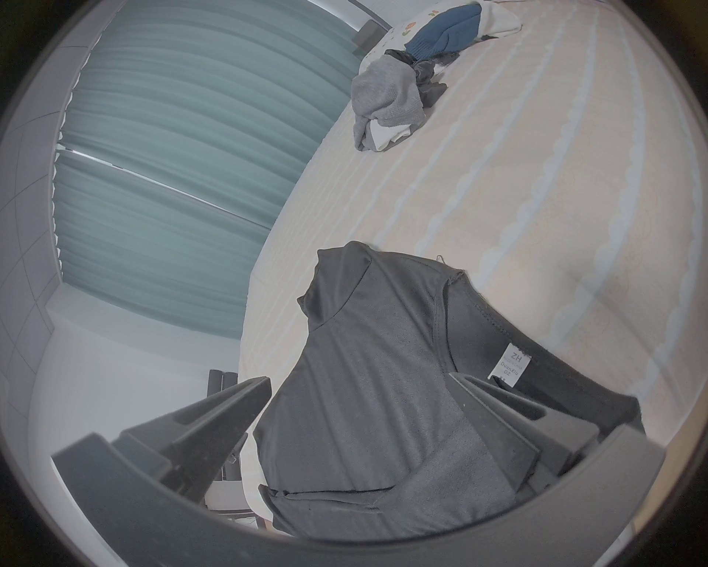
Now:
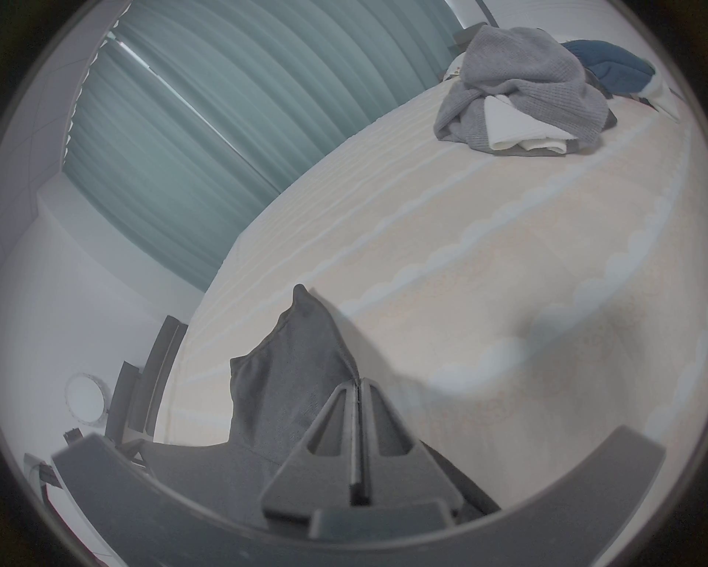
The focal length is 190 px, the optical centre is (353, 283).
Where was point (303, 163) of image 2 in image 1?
[280, 197]
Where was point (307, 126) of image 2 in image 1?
[271, 167]
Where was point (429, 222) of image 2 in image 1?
[362, 197]
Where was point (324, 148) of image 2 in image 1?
[292, 178]
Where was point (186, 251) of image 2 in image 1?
[208, 309]
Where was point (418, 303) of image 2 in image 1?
[364, 226]
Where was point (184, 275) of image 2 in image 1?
[213, 331]
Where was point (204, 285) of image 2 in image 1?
[236, 331]
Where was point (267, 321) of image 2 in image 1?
[308, 282]
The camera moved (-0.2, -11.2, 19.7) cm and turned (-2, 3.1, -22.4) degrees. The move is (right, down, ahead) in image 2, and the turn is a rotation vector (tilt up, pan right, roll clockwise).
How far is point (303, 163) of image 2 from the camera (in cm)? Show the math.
Same point in image 1: (280, 197)
Lens distortion: too large to triangulate
Depth ~ 112.3 cm
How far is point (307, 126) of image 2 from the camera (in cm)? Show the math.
Same point in image 1: (271, 167)
Lens distortion: too large to triangulate
Depth ~ 95.8 cm
